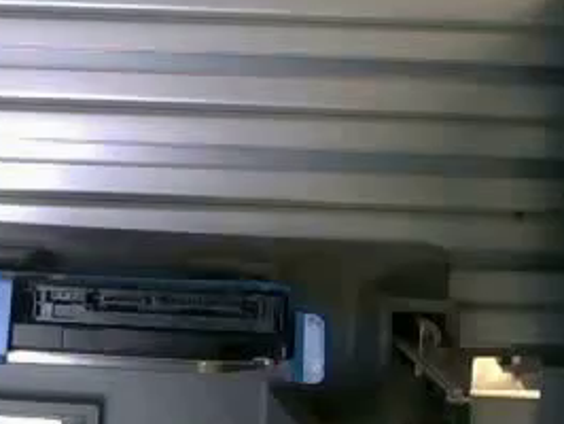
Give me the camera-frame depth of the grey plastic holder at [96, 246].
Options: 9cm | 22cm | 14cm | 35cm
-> 35cm
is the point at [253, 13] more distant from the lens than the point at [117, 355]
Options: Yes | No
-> Yes
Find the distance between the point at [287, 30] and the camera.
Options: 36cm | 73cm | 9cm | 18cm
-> 36cm
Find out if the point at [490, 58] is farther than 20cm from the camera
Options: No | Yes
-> Yes
